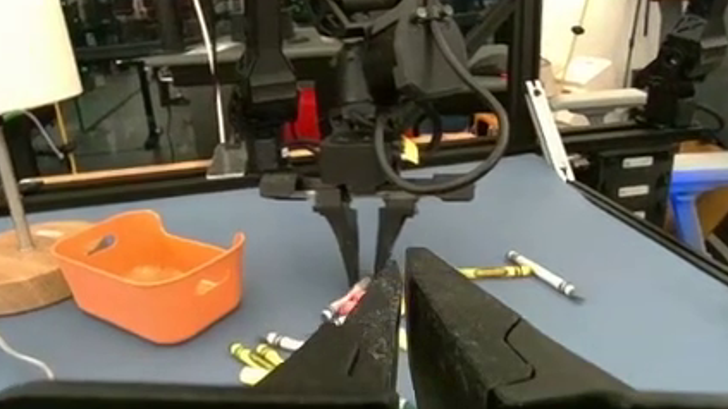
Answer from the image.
> Check which of the spot at pixel (214,310) and the spot at pixel (584,241) is farther from the camera.
The spot at pixel (584,241).
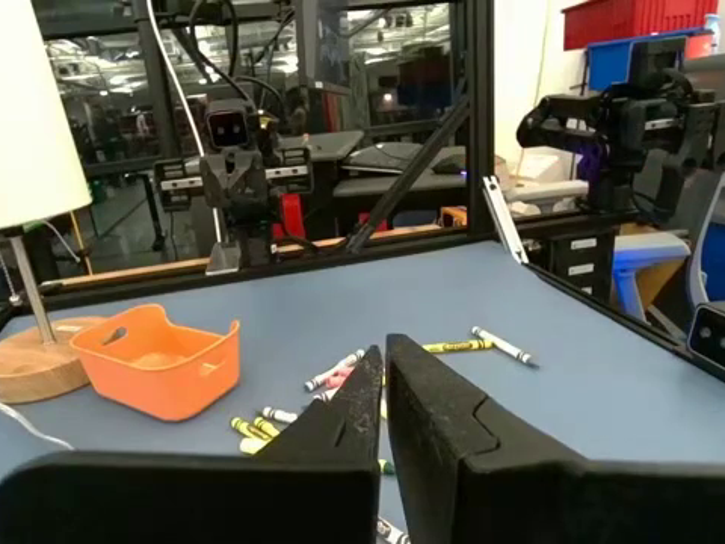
> Check which of the spot at pixel (405,310) and the spot at pixel (169,392) is farther from the camera.
The spot at pixel (405,310).
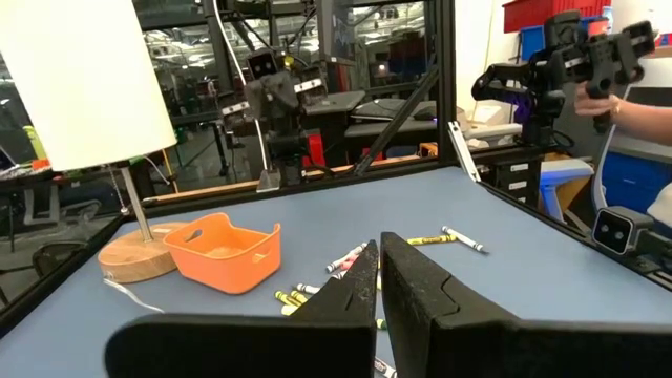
> Check which of the spot at pixel (433,184) and the spot at pixel (322,315) is farther from the camera.
The spot at pixel (433,184).
